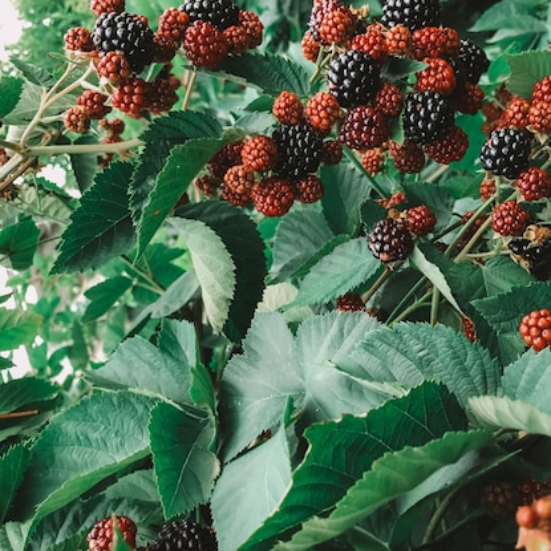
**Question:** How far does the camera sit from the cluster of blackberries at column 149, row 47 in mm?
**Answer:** 374 millimetres

